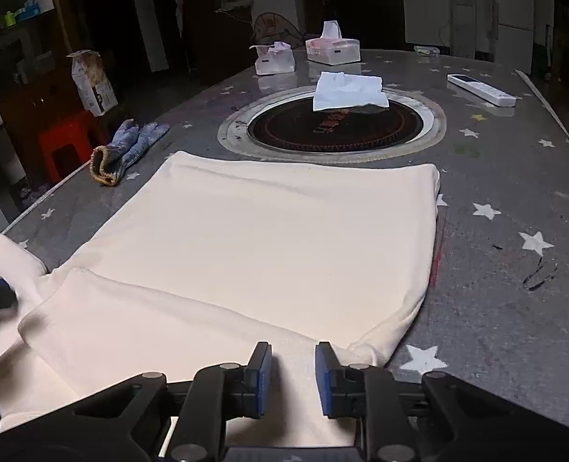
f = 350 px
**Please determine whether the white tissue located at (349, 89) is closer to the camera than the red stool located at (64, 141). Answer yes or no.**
Yes.

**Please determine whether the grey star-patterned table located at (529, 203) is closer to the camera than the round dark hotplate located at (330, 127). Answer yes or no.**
Yes.

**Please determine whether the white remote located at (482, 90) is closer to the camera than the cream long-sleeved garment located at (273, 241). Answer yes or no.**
No.

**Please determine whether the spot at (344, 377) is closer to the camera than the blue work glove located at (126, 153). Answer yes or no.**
Yes.

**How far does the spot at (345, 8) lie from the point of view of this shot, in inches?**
155.8 inches.

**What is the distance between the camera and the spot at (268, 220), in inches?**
10.9 inches.

